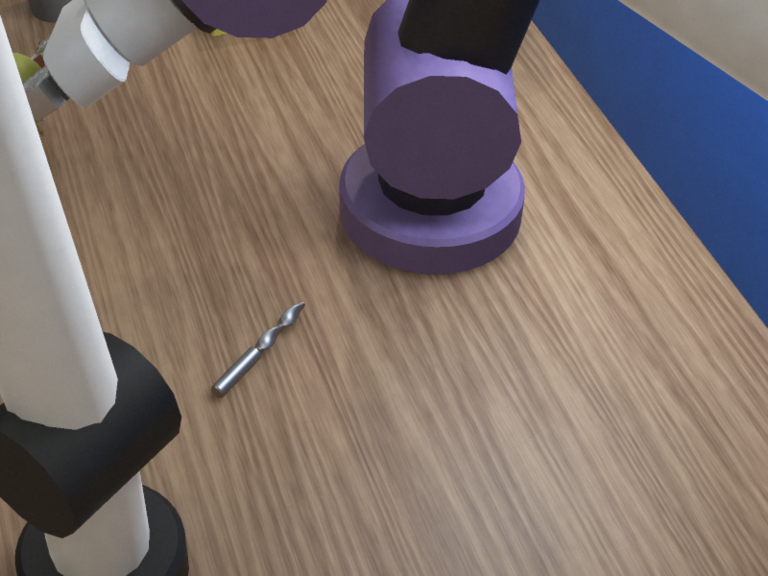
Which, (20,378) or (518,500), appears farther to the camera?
(518,500)

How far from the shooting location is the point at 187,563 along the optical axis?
2.505 ft

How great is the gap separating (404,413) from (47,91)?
12.58 inches

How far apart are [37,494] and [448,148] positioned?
0.380 m

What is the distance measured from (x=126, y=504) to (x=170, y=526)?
0.067 metres

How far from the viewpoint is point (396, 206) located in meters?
0.962

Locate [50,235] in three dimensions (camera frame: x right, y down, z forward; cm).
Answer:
(-14.8, -2.3, 58.2)

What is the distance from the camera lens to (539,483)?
82.9cm

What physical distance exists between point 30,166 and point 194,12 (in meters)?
0.333

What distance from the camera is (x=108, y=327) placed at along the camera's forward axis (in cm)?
91.3

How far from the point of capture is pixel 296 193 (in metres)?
1.023

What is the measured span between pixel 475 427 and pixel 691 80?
1.519ft

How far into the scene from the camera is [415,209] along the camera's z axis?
3.136ft

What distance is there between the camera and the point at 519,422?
86.4 cm

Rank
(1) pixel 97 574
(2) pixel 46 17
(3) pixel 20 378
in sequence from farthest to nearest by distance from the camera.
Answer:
(2) pixel 46 17
(1) pixel 97 574
(3) pixel 20 378

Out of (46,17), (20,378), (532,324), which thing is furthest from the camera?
(46,17)

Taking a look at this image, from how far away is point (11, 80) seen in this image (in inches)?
21.27

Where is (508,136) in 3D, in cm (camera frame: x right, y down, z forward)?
(8.4, -10.2, 88.4)

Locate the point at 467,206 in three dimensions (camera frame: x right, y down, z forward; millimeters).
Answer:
(61, -60, 960)

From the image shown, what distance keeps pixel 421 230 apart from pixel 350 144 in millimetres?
156

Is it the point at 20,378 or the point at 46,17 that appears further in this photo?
the point at 46,17

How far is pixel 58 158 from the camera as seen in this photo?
1.044m

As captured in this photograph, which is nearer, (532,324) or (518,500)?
(518,500)
